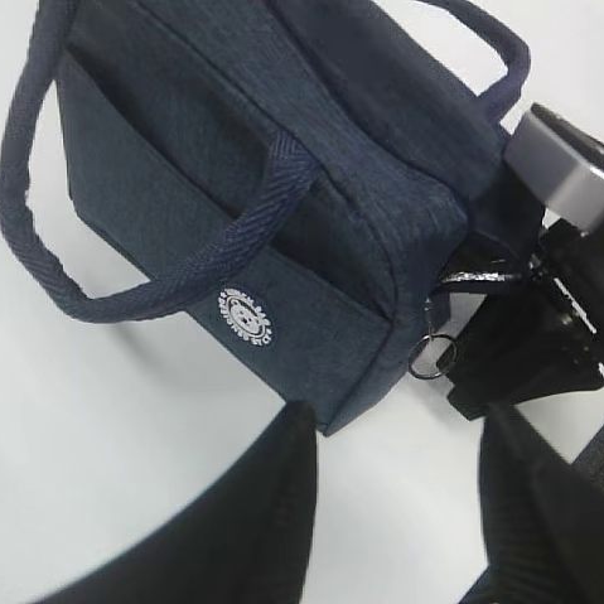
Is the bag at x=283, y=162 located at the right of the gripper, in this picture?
no

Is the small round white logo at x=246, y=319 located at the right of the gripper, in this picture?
no

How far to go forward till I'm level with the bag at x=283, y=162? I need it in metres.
Roughly 0.111 m ahead of the tips.

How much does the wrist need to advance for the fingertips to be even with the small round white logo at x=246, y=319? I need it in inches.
The small round white logo at x=246, y=319: 7.5 in.

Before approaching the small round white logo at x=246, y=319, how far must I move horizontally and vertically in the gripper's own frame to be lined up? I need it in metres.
It's 0.077 m to the left and 0.057 m down.

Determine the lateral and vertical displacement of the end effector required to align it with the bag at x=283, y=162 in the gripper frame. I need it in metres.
The alignment correction needed for the bag at x=283, y=162 in the end effector's frame is 0.039 m to the left and 0.038 m up.

